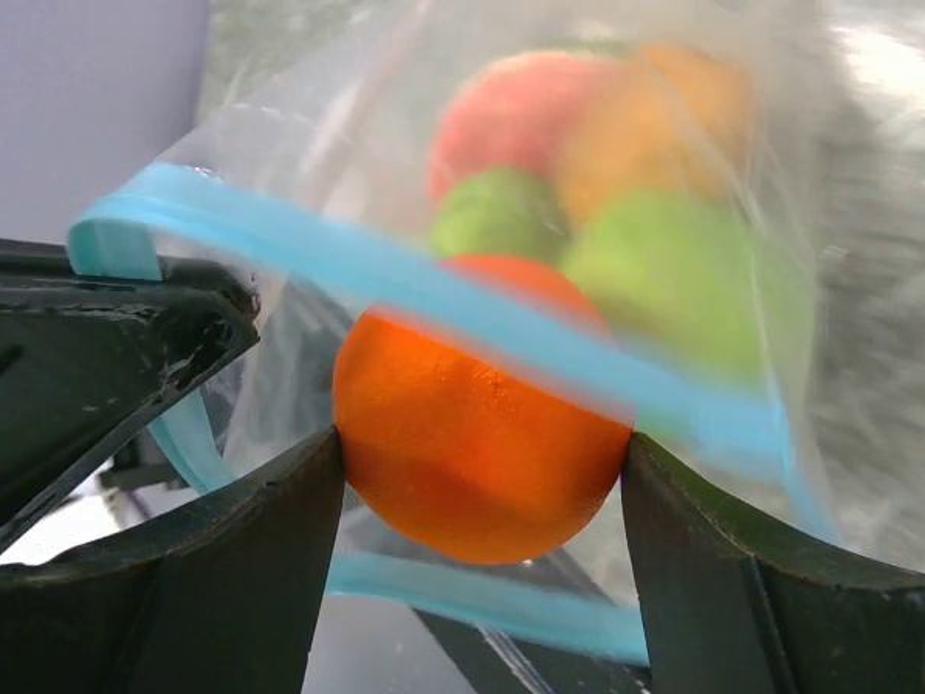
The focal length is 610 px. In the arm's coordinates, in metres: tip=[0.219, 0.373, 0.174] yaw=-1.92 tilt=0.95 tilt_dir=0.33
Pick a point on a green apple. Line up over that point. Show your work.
Green apple: at (733, 340)
Where the gripper would land: (481, 443)
Error right in the image: about 0.009 m
Error up in the image: about 0.012 m
Image right, in the arm's axes = (cos(yaw), sin(yaw)) = (cos(-1.92), sin(-1.92)) = (-0.342, -0.940)
Image up, in the arm's axes = (-sin(yaw), cos(yaw)) = (0.940, -0.342)
Move = error right * image right + error up * image up = 0.009 * (-0.342, -0.940) + 0.012 * (0.940, -0.342) = (0.008, -0.013) m
Goal = tip + move = (0.219, 0.373) + (0.008, -0.013) = (0.227, 0.360) m
Length of the move = sqrt(0.008^2 + (-0.013)^2) = 0.015 m
Lined up to begin with (within 0.02 m)? 0.015 < 0.02, so yes
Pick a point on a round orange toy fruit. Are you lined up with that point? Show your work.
Round orange toy fruit: at (479, 465)
Where the gripper would land: (481, 443)
Error right in the image: about 0.014 m
Error up in the image: about 0.002 m
Image right, in the arm's axes = (cos(yaw), sin(yaw)) = (cos(-1.92), sin(-1.92)) = (-0.342, -0.940)
Image up, in the arm's axes = (-sin(yaw), cos(yaw)) = (0.940, -0.342)
Move = error right * image right + error up * image up = 0.014 * (-0.342, -0.940) + 0.002 * (0.940, -0.342) = (-0.003, -0.014) m
Goal = tip + move = (0.219, 0.373) + (-0.003, -0.014) = (0.216, 0.359) m
Length of the move = sqrt((-0.003)^2 + (-0.014)^2) = 0.014 m
Lined up (within 0.02 m)? 0.014 < 0.02, so yes
